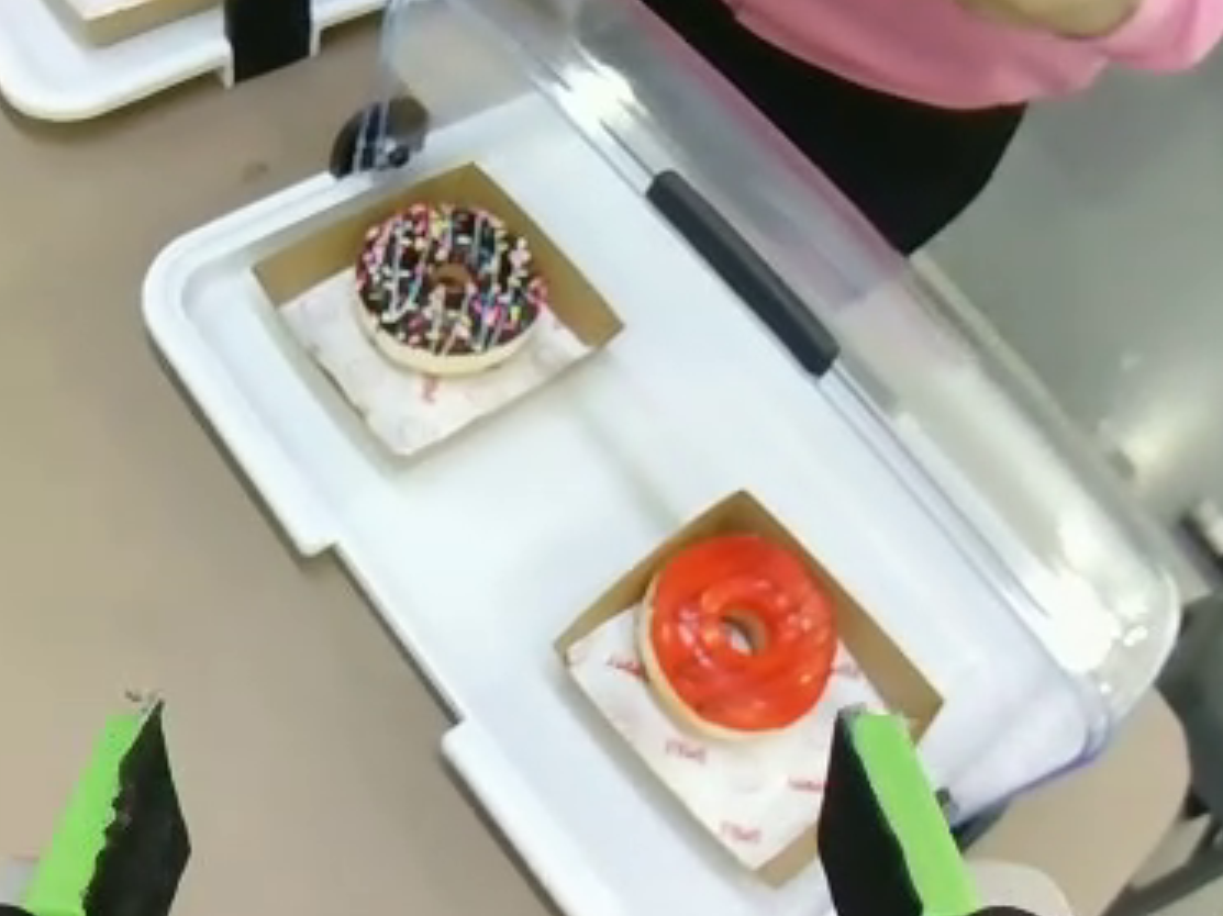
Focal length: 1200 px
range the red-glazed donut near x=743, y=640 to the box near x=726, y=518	6.2 cm
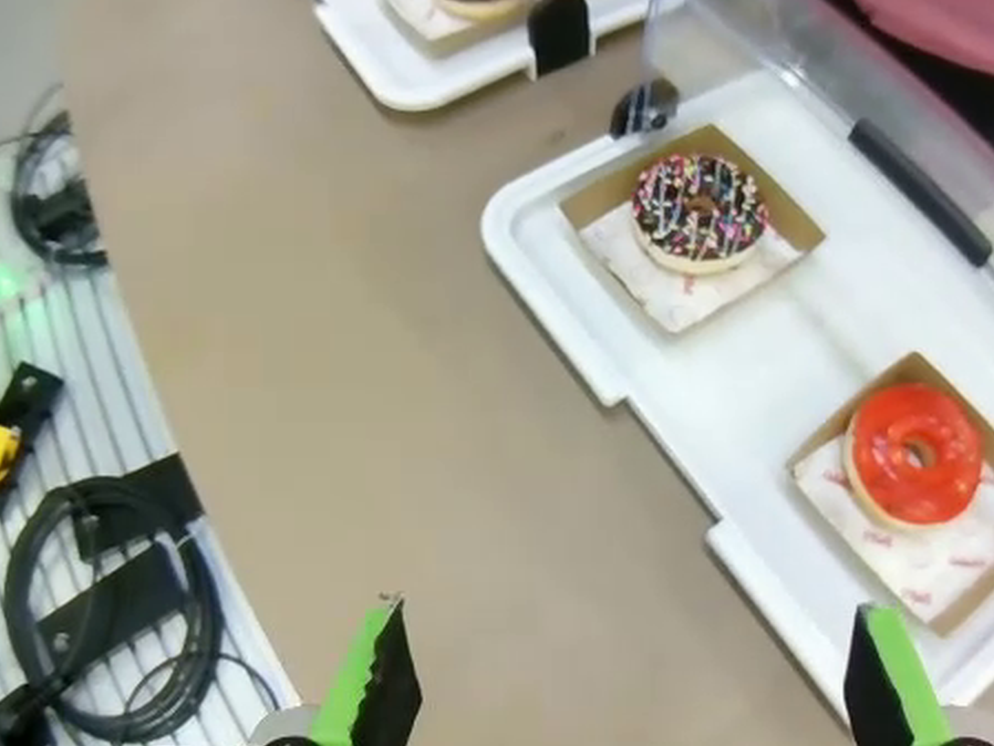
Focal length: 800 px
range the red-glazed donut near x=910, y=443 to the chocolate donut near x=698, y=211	21.0 cm
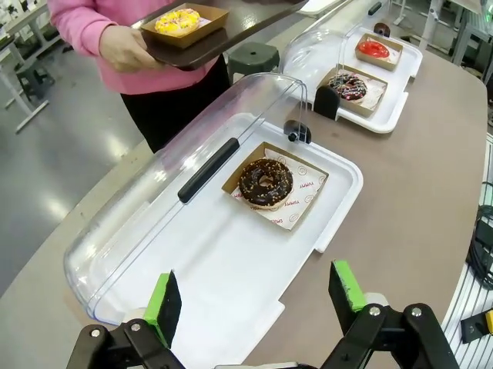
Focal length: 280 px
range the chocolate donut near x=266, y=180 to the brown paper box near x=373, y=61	49.9 cm
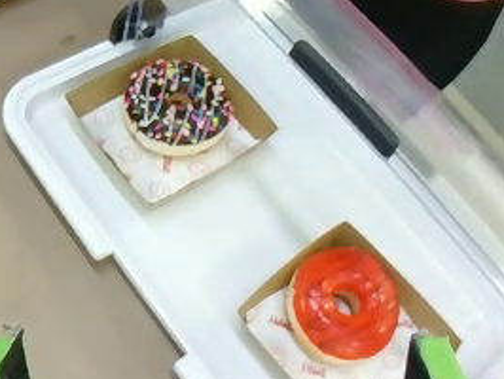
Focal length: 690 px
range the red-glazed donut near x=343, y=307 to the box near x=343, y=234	6.4 cm
